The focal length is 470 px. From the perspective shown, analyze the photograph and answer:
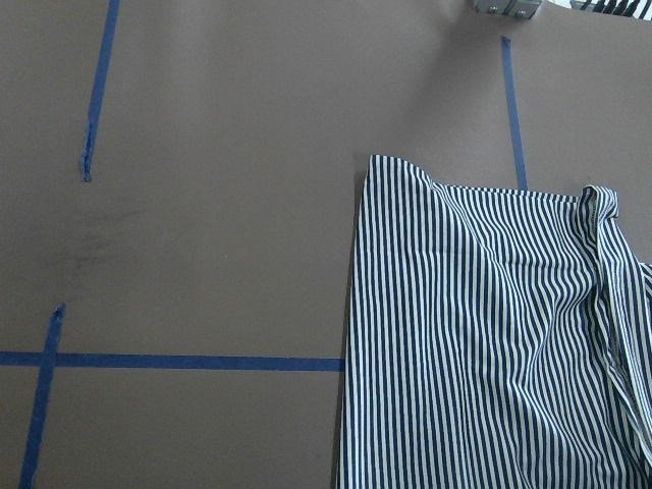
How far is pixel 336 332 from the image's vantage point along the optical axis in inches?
15.22

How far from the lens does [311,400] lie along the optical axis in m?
0.368

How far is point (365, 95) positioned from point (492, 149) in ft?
0.445

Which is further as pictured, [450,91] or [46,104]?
[450,91]

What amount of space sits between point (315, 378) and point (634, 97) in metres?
0.456

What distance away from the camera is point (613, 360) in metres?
0.413

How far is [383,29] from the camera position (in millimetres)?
488

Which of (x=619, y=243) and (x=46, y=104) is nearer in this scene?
(x=46, y=104)

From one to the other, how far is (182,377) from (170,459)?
0.189ft

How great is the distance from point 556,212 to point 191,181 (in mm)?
341

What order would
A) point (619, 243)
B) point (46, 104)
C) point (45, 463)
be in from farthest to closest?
point (619, 243)
point (46, 104)
point (45, 463)

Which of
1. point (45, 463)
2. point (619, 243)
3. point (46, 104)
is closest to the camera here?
point (45, 463)

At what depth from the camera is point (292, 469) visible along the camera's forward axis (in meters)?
0.351

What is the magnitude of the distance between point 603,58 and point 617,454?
1.339ft

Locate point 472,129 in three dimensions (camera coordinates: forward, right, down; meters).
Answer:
(0.468, 0.144, -0.116)

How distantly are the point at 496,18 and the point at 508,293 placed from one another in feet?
1.007

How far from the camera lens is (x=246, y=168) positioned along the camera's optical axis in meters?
0.419

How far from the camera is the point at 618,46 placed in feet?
1.741

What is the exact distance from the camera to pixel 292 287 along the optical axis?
1.287 ft

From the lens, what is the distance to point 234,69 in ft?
1.466

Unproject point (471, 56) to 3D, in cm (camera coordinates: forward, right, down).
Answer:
(49.4, 15.1, -19.9)

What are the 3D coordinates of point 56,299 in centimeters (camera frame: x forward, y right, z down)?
(36.2, -20.7, 4.0)

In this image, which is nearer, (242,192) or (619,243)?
(242,192)
